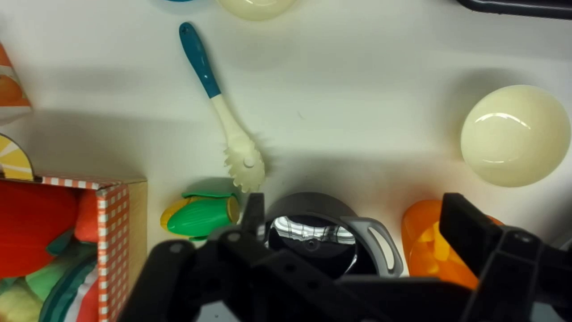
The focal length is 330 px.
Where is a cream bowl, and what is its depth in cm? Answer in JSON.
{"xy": [514, 134], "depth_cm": 27.7}
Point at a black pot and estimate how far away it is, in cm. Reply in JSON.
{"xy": [308, 203], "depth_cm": 27.1}
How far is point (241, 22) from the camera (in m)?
0.30
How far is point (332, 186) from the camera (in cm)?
31.8
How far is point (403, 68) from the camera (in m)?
0.29
